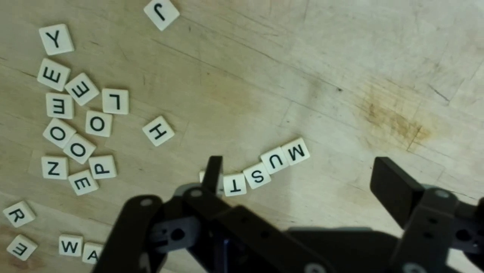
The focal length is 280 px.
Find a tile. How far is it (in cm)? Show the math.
Location: (54, 33)
Edges: (43, 43), (69, 35)
Size in pixels = sqrt((69 - 43)**2 + (43 - 35)**2) = 27 px
Real size ~ 2.0 cm
Depth = focal length * real size / size in pixels = 280 * 2.0 / 27 = 20.7 cm
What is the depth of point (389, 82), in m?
0.218
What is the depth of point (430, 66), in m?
0.215
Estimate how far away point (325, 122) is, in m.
0.225
